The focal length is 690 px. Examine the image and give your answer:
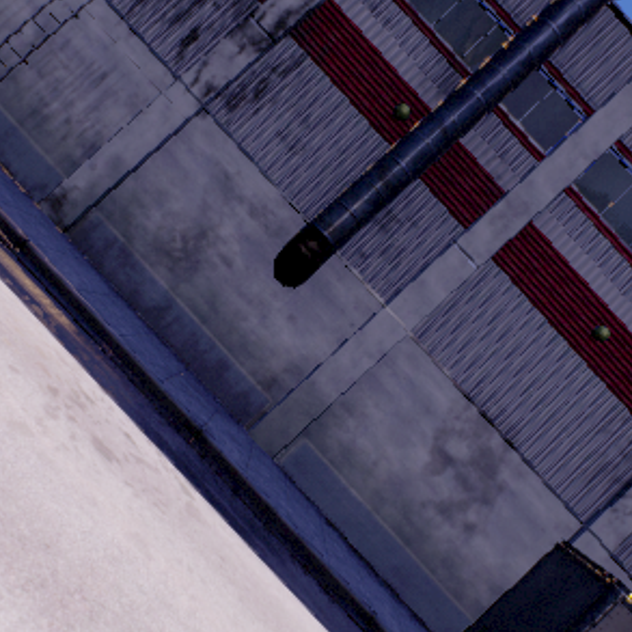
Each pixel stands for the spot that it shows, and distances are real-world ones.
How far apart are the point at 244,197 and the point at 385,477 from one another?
831 centimetres

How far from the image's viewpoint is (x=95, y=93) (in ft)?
59.4

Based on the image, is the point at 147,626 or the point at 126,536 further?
the point at 126,536

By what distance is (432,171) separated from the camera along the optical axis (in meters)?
18.5

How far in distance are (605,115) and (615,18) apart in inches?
108

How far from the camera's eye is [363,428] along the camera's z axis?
60.1ft

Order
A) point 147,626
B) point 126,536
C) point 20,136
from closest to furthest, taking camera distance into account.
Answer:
1. point 147,626
2. point 126,536
3. point 20,136

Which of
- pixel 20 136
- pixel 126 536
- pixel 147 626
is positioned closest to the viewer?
pixel 147 626

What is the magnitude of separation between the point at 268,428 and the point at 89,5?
39.4ft

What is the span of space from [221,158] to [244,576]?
38.2 ft

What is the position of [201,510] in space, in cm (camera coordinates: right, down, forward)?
(-175, 298, 1053)

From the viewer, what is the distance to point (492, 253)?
1834 cm

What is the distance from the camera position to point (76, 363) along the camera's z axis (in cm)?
1097

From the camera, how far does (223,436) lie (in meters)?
14.8

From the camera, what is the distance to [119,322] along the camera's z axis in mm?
14977

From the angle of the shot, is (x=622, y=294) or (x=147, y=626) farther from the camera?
(x=622, y=294)

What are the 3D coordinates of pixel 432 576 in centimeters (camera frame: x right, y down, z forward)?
(311, 697, 1833)

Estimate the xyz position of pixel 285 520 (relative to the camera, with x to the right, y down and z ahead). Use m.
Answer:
(-0.59, 4.04, 13.53)

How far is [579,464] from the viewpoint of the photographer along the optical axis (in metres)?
18.6

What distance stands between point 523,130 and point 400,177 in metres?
4.43

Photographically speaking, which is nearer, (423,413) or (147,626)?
(147,626)

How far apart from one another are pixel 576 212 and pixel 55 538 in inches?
643

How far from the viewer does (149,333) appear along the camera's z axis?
17161 millimetres
